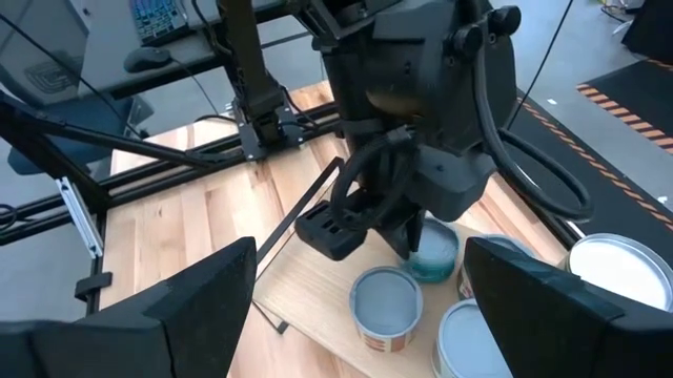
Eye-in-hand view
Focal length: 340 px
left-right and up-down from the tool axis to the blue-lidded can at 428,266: 0.084m to the right / 0.137m down
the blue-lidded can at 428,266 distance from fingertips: 0.257m
